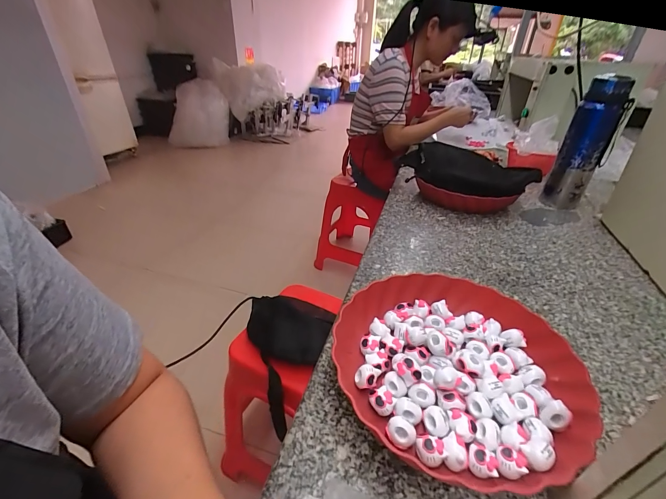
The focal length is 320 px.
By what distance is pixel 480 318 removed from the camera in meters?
0.395

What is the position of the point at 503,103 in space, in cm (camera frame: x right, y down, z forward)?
(90.0, -77.1, 167.0)

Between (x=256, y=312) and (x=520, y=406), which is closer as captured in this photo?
(x=520, y=406)

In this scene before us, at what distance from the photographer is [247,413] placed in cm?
89.5

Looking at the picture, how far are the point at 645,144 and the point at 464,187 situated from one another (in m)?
0.321

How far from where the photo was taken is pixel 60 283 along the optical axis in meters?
0.206

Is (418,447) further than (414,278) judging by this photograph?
No

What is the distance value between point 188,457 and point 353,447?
13.8 cm

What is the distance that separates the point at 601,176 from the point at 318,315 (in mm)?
967

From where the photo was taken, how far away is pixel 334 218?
6.277ft

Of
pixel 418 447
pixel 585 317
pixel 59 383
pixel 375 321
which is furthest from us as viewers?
pixel 585 317

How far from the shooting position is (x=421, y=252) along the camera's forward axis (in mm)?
567

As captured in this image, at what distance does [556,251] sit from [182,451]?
0.658m

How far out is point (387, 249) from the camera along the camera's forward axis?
22.53 inches

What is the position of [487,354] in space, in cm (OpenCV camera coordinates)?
(17.3, 11.8, 35.2)

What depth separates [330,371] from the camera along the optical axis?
35.0cm

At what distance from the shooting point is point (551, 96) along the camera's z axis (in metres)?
1.004

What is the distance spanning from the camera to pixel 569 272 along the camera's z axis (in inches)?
21.09

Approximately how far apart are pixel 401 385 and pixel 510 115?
1731 mm

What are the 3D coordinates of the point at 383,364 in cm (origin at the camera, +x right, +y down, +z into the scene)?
(5.4, 12.2, 33.7)

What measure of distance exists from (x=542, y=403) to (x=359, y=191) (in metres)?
1.393

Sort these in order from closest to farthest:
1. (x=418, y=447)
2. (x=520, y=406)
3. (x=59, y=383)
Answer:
(x=59, y=383) < (x=418, y=447) < (x=520, y=406)
